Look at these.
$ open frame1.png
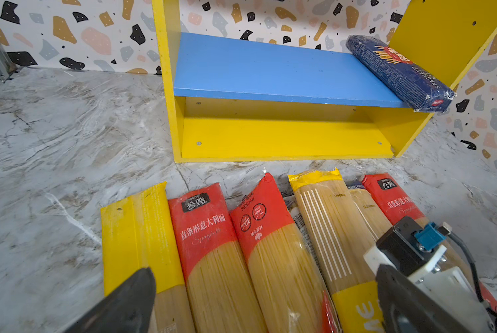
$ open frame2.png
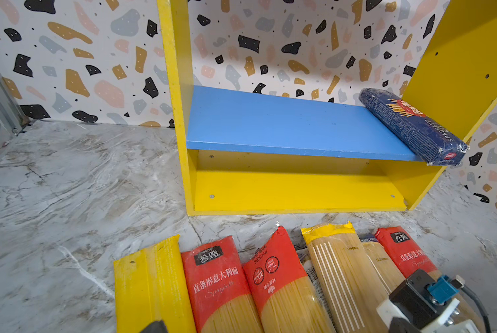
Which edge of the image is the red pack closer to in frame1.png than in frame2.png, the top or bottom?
top
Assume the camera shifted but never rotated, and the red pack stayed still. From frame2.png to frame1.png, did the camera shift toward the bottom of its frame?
yes
